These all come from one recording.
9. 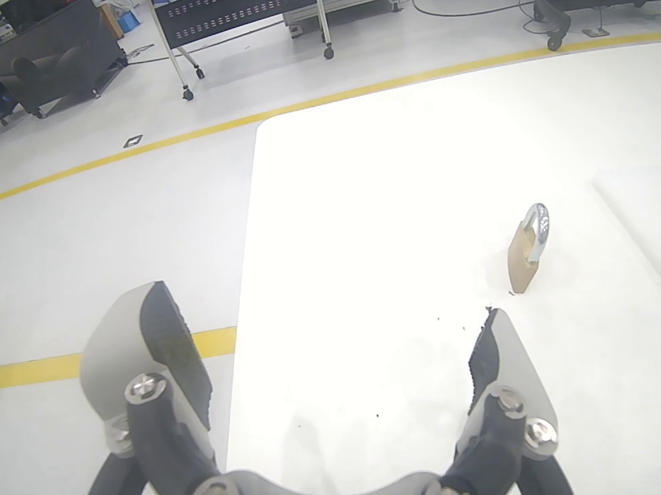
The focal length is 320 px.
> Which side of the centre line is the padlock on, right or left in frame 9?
right
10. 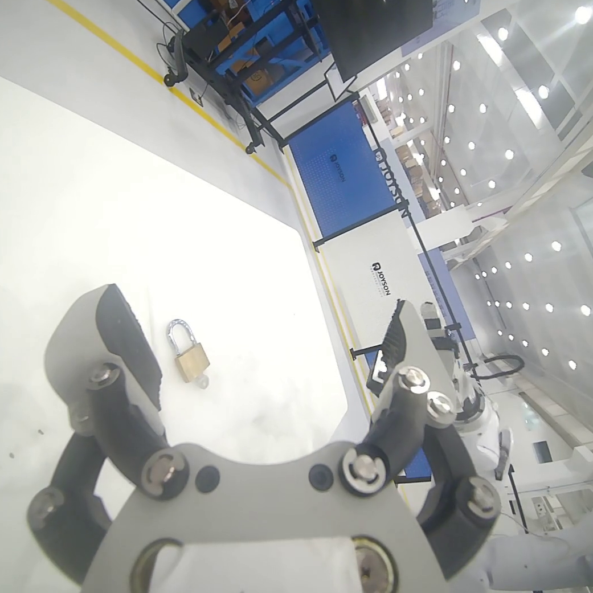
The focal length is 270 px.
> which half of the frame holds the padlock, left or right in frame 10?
left
